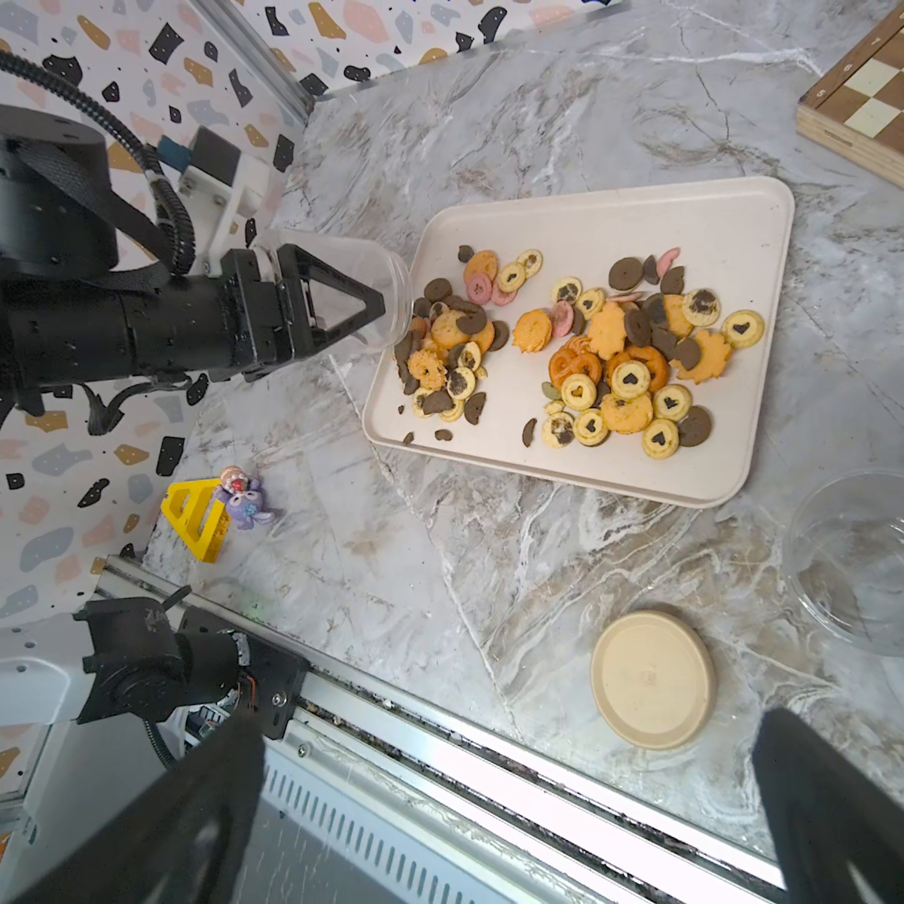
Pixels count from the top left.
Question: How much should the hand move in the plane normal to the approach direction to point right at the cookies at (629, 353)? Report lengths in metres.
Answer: right by 0.095 m, then down by 0.034 m

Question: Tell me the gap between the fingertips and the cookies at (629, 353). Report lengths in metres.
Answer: 0.363 m

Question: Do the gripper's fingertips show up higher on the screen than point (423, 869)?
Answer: yes

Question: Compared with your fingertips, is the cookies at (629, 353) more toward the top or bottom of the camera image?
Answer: top

